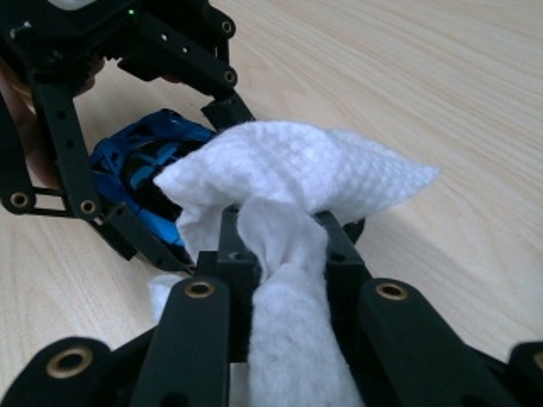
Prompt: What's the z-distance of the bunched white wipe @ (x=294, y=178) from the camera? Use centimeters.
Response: 9.7 centimeters

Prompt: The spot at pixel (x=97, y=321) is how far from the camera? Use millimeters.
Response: 154 millimeters

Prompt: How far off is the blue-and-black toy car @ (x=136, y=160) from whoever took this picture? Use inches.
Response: 6.5 inches

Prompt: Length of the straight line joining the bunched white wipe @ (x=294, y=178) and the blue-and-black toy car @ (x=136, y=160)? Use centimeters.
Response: 9.8 centimeters

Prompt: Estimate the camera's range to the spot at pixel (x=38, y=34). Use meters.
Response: 0.109 meters

